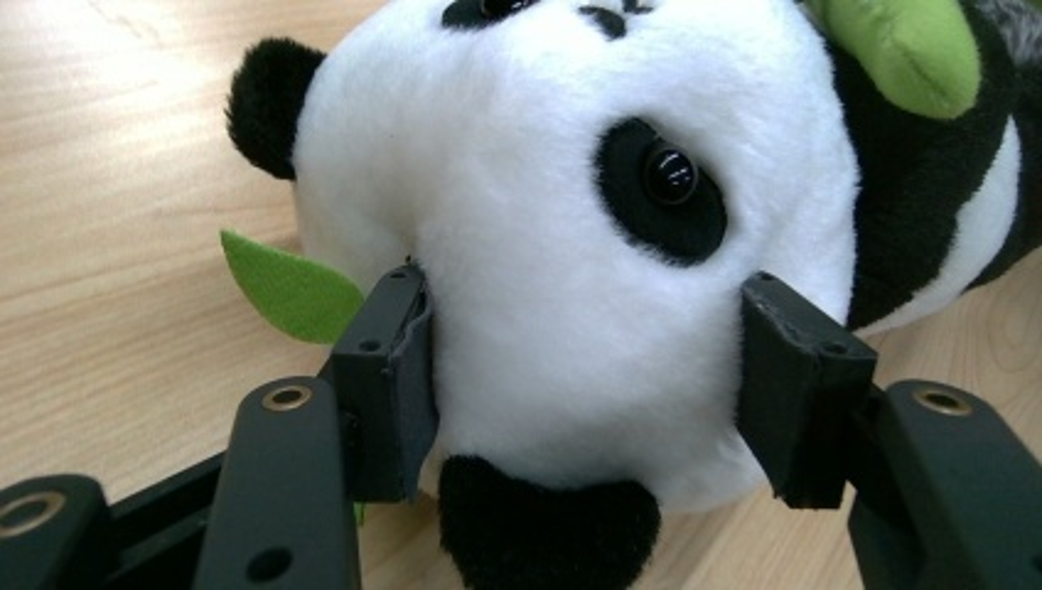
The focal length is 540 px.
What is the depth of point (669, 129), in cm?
9.5
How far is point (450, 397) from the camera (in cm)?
9.0
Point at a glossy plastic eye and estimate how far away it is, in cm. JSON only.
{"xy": [672, 173], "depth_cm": 9.5}
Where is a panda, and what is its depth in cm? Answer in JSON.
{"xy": [605, 153], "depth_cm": 9.2}
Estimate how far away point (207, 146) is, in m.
0.175
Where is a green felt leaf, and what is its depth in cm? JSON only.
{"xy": [305, 298], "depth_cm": 13.4}
